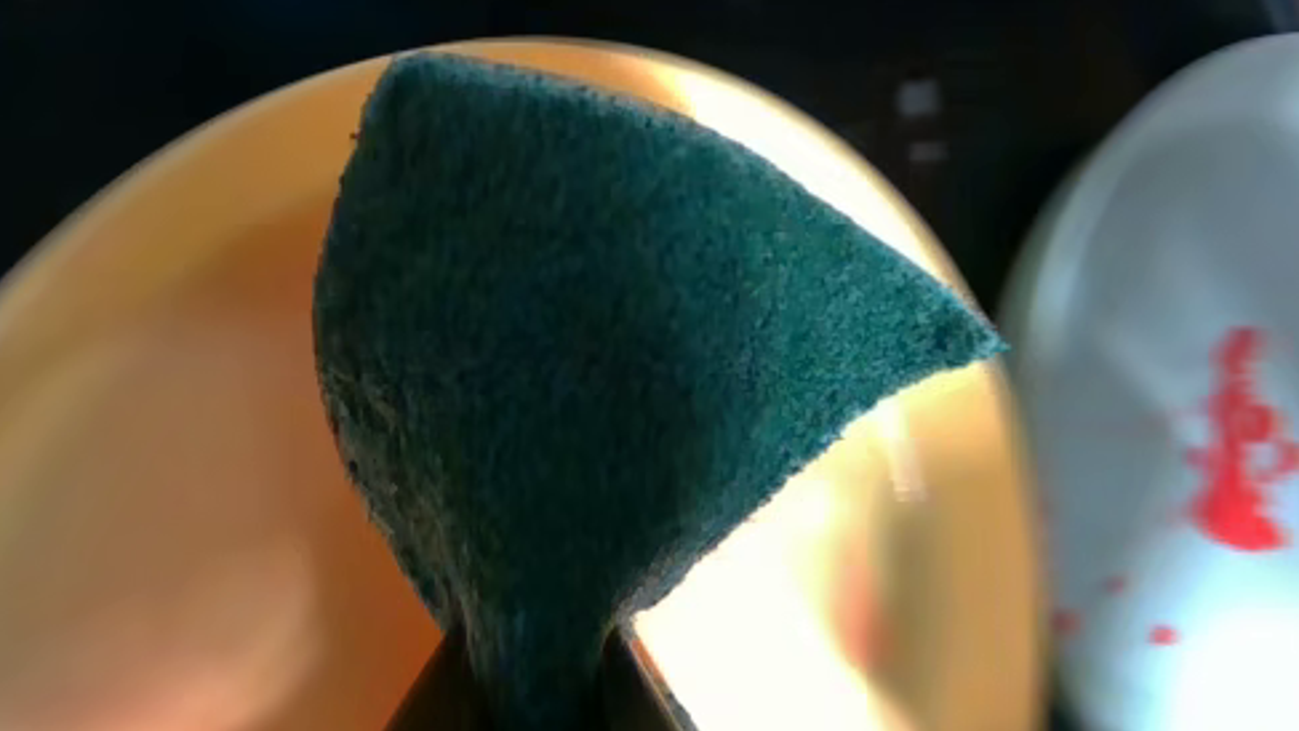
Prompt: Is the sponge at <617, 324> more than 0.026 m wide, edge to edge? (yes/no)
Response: Yes.

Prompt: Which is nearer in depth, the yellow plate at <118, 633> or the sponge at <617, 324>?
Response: sponge

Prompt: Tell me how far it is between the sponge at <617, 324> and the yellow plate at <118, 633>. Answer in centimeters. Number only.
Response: 8.2

